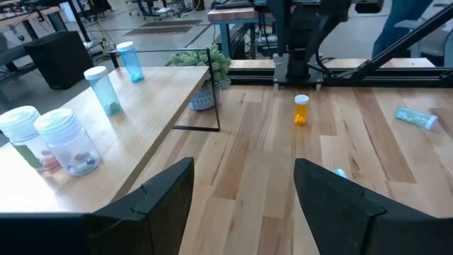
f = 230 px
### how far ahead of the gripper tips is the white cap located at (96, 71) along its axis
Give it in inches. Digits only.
7.7

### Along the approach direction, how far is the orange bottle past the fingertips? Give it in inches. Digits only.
13.7

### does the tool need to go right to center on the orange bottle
Yes

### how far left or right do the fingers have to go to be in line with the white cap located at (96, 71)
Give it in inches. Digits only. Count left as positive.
6.9

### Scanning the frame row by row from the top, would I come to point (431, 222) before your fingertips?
No

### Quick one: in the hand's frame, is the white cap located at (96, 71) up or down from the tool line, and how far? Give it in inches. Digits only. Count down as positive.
-1.0

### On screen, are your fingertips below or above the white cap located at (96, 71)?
Below

